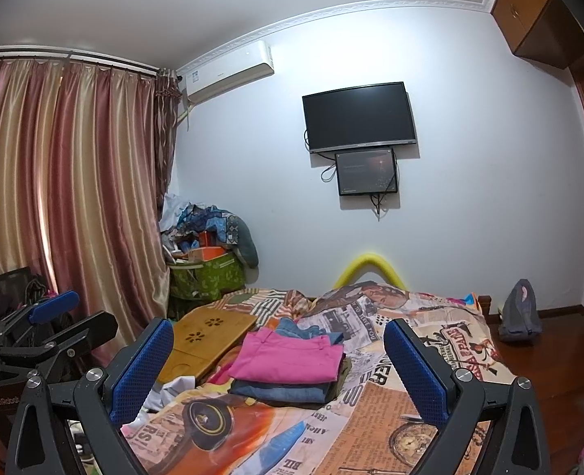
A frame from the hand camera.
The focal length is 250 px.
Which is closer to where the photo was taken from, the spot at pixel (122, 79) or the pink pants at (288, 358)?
That's the pink pants at (288, 358).
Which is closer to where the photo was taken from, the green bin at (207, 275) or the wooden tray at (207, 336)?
That's the wooden tray.
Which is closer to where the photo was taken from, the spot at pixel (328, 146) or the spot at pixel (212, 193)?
That's the spot at pixel (328, 146).
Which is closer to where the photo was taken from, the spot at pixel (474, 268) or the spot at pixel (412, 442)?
That's the spot at pixel (412, 442).
